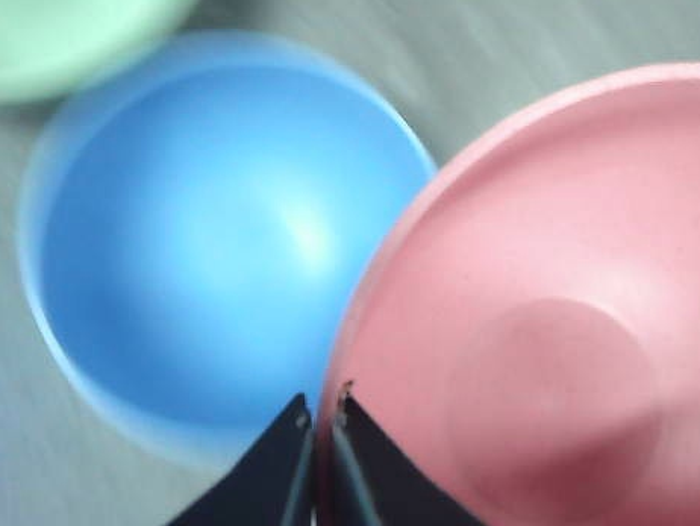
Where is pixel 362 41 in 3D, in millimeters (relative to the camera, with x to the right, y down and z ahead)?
(6, -108, 337)

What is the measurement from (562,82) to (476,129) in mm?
59

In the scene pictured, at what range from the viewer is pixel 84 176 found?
24.7 cm

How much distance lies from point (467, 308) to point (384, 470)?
7.5cm

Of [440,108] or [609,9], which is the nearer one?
[440,108]

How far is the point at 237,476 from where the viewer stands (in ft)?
0.31

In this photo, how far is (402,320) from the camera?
15.4cm

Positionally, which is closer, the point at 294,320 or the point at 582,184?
the point at 582,184

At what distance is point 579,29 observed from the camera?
377 millimetres

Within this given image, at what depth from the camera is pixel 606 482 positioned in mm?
174

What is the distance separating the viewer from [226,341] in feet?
0.93

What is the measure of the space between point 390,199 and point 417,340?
127 millimetres

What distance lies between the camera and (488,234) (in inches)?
6.29

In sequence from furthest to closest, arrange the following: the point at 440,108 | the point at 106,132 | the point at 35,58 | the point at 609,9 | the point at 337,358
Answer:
the point at 609,9
the point at 440,108
the point at 35,58
the point at 106,132
the point at 337,358

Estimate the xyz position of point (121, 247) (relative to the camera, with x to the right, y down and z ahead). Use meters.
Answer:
(-0.091, -0.006, 0.271)

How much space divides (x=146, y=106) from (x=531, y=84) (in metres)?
0.21

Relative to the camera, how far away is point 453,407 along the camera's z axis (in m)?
0.17
